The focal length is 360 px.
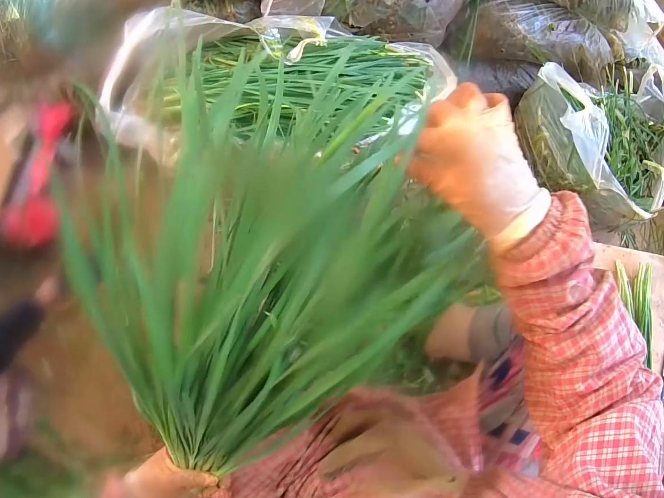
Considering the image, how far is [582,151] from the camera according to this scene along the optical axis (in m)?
0.498

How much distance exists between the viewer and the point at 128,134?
19.74 inches

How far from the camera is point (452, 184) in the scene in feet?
0.763

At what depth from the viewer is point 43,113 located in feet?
2.237

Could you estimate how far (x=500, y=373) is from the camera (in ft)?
1.510

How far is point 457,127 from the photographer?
21.9 cm

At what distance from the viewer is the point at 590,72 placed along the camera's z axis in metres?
0.771

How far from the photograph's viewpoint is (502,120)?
227mm

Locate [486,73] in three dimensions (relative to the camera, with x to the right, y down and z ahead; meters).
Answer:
(0.453, -0.491, 0.856)

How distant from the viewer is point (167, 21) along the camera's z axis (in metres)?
0.457
